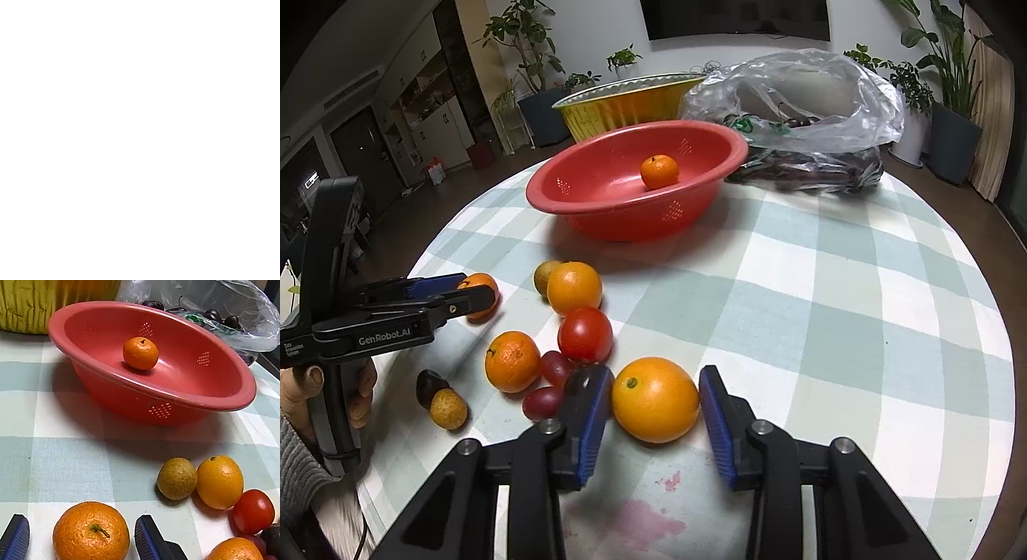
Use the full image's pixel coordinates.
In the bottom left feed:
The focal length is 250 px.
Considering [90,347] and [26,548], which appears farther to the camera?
[90,347]

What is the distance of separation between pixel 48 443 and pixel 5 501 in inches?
2.15

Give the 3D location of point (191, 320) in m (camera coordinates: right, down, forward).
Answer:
(0.074, -0.134, 0.308)

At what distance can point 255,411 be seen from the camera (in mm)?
302

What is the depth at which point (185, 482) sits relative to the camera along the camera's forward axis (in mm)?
149

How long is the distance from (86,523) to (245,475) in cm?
15.9

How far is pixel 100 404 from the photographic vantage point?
0.21 metres

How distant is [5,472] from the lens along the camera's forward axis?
0.449ft

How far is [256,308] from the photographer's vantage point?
1.112ft

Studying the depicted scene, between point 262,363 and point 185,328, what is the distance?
240.3cm

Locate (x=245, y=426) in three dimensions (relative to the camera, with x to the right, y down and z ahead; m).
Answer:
(0.121, 0.004, 0.263)

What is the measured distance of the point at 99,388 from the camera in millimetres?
182

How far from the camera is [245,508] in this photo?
15.1 cm

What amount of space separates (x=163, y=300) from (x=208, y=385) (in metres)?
0.25

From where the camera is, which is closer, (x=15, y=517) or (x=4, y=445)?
(x=15, y=517)

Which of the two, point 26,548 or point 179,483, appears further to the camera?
point 179,483

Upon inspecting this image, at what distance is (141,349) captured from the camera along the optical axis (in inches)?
10.04
